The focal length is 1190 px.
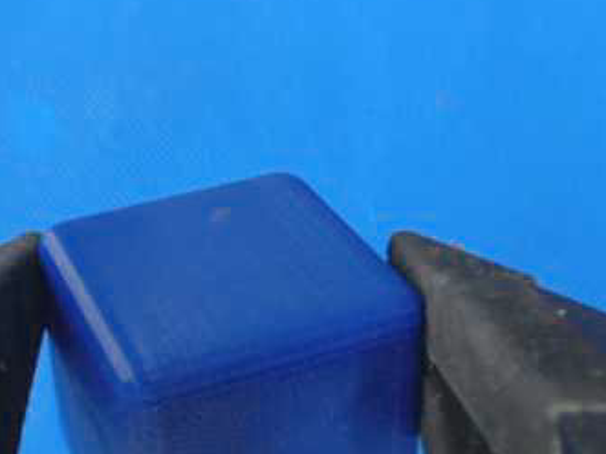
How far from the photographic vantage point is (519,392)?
0.096 meters

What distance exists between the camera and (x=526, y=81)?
0.271 m

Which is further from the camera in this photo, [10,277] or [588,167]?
[588,167]

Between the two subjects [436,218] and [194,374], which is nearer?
[194,374]

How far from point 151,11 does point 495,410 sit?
0.610 ft

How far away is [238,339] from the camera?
128 mm

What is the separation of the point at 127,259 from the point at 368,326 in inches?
1.23

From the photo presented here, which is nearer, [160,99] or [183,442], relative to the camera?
[183,442]

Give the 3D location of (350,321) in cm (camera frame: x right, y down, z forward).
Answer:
(0.5, 1.0, 13.1)

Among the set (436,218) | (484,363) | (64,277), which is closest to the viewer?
(484,363)

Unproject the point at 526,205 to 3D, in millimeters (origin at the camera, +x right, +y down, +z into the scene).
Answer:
(48, -5, 263)

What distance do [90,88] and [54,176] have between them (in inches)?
0.87

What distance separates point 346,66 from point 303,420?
14.9 centimetres

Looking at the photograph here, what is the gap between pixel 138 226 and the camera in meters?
0.150

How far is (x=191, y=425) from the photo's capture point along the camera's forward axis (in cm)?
12.5

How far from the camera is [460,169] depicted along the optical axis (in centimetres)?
26.4

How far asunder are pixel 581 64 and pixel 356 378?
0.524 feet

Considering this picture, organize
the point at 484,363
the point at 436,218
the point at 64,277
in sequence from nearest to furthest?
1. the point at 484,363
2. the point at 64,277
3. the point at 436,218

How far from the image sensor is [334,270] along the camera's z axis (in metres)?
0.140

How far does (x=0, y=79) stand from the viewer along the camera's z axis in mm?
260

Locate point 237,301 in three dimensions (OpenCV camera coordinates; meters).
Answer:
(-0.007, 0.008, 0.134)

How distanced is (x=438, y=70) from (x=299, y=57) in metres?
0.031

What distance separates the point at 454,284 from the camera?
0.124 m
